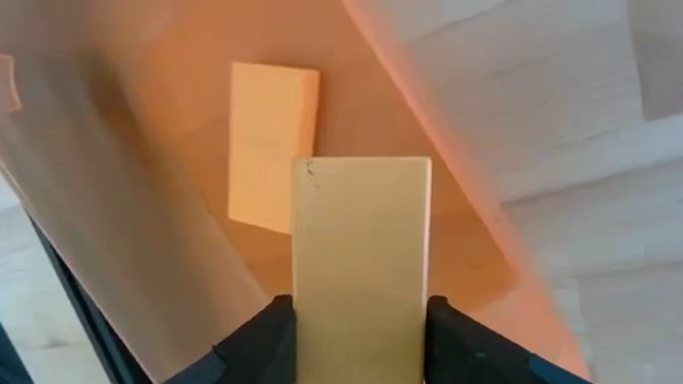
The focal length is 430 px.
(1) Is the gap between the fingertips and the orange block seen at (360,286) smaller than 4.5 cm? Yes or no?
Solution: Yes.
